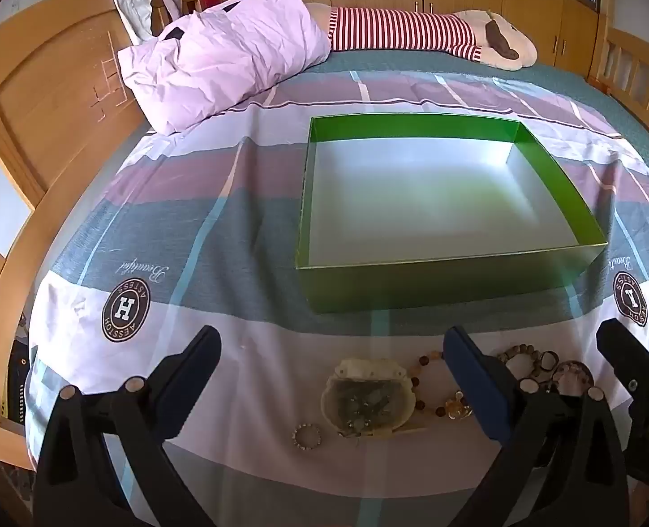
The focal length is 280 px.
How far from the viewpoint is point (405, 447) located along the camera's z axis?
0.16 metres

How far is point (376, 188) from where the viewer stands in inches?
12.06

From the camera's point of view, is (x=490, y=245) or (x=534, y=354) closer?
(x=534, y=354)

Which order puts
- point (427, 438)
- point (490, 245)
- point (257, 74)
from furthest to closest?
point (257, 74)
point (490, 245)
point (427, 438)

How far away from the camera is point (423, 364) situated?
19.4 cm

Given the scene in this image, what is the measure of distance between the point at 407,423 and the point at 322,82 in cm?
64.3

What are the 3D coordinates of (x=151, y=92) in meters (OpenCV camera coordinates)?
(-0.376, -0.360, 0.417)

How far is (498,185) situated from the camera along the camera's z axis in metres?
0.29

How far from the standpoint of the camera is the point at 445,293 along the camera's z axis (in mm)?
201

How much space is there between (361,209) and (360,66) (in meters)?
0.57

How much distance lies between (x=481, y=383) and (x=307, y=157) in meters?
0.22

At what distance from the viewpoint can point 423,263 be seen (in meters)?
0.17

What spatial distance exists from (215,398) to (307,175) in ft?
0.68

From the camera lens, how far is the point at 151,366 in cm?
21.3

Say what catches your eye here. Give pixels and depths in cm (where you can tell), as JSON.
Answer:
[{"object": "small beaded ring", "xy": [307, 436]}, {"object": "green box", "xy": [443, 279], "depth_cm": 18.2}, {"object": "bedspread", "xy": [85, 346]}, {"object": "shell-shaped trinket case", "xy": [367, 397], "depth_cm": 17.9}]

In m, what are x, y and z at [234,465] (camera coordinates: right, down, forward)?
(-0.070, 0.157, 0.162)

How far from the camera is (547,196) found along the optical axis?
23.3 cm

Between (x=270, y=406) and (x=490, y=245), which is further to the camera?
(x=490, y=245)
